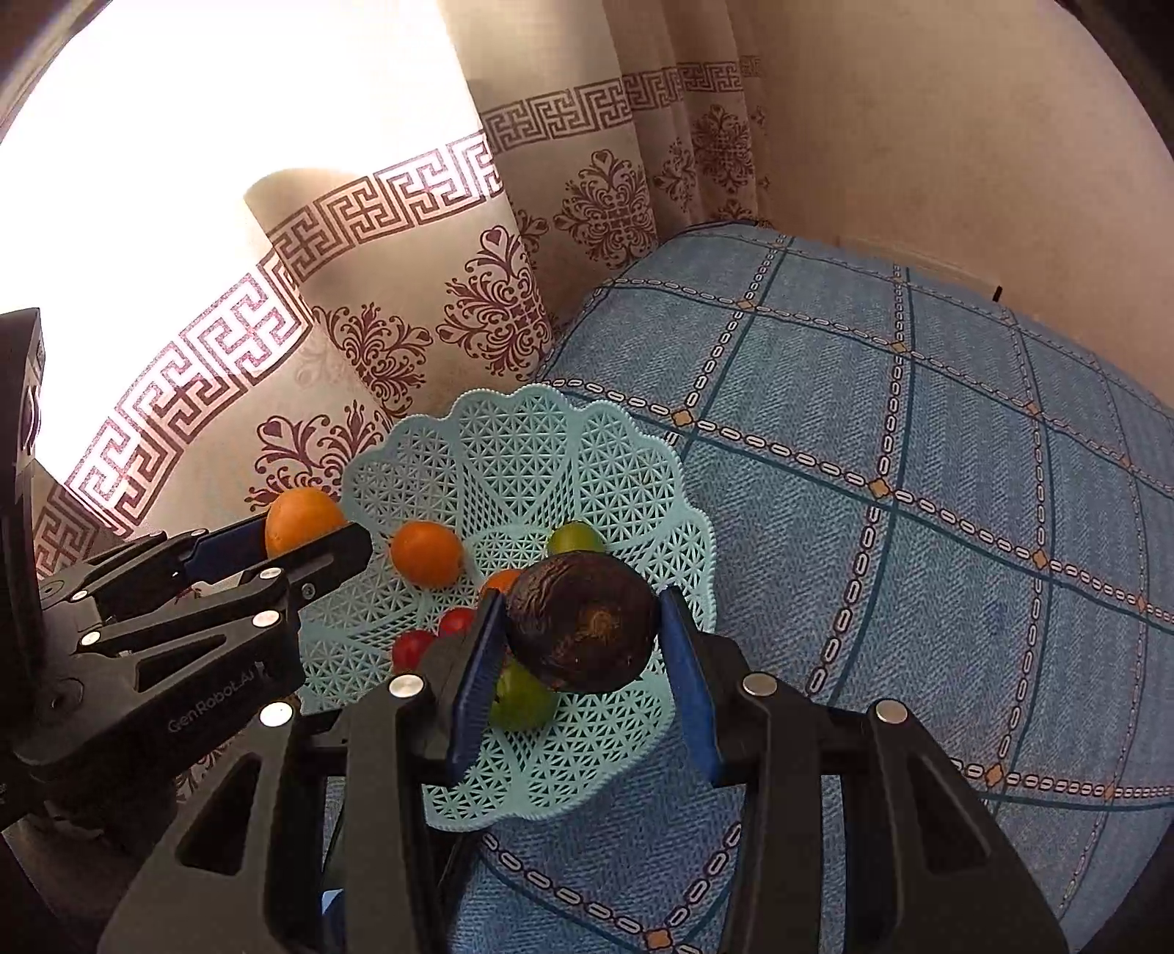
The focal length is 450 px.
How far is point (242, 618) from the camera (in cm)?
8.9
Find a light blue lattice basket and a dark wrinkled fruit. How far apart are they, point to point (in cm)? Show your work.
Light blue lattice basket: pixel (507, 468), depth: about 25.8 cm
Dark wrinkled fruit: pixel (585, 617), depth: about 10.8 cm
Difference across the image: about 6.1 cm
Depth difference = 25.8 - 10.8 = 15.0 cm
Total distance = sqrt(difference across the image^2 + depth difference^2) = sqrt(6.1^2 + 15.0^2) = 16.2 cm
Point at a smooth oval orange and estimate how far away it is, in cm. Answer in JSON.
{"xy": [425, 551], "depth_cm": 22.5}
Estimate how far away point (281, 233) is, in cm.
22.2
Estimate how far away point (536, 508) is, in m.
0.26
